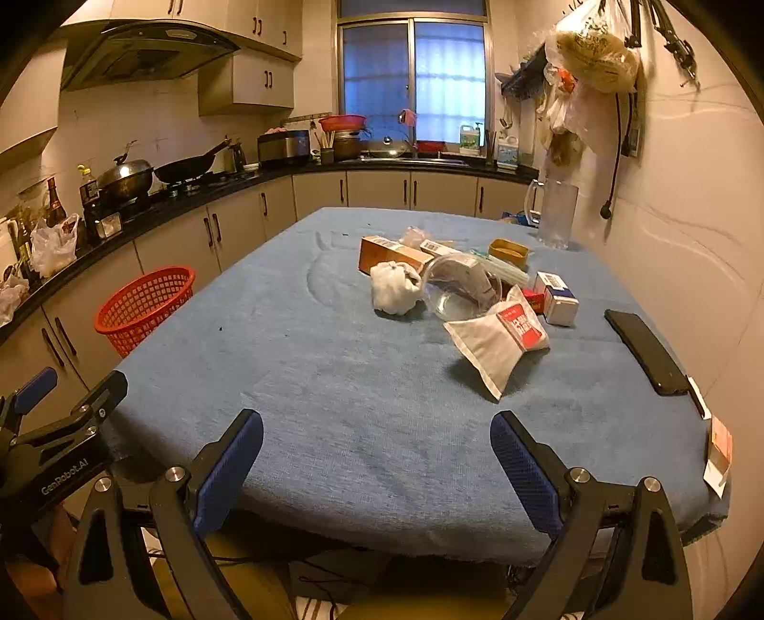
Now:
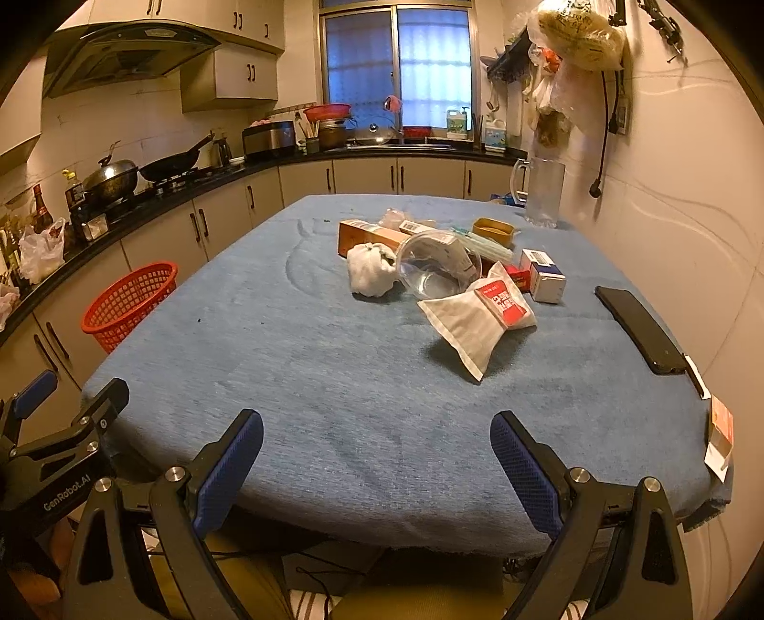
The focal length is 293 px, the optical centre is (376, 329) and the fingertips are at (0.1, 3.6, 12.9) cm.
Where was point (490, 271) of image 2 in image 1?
[509, 294]
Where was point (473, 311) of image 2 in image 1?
[494, 334]
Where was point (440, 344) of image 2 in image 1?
[461, 364]
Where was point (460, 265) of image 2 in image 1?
[480, 287]
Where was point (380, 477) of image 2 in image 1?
[408, 489]
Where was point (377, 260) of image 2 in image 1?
[401, 279]
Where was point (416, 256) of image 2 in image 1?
[437, 276]
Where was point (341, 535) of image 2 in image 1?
[364, 544]
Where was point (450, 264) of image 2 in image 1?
[471, 286]
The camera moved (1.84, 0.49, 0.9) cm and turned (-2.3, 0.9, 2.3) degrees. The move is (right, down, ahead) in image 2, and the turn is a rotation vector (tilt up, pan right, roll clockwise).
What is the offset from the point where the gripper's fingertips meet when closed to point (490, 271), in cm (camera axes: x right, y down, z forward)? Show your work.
Same point in image 1: (509, 294)
Lens distortion: too large to triangulate
Estimated depth ~ 26.9 cm
Right of the camera ~ 11.2 cm
Down from the camera ~ -5.7 cm
Offset = (right, down, depth) - fingertips = (11.2, -5.7, 26.9) - (0.1, 3.6, 12.9) = (11.1, -9.3, 14.0) cm
Between the fingers? no
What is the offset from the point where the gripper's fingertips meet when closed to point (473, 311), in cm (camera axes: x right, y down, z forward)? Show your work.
Same point in image 1: (494, 334)
Lens distortion: too large to triangulate
Estimated depth ~ 21.6 cm
Right of the camera ~ 7.4 cm
Down from the camera ~ -1.3 cm
Offset = (right, down, depth) - fingertips = (7.4, -1.3, 21.6) - (0.1, 3.6, 12.9) = (7.3, -4.9, 8.7) cm
Between the fingers? no
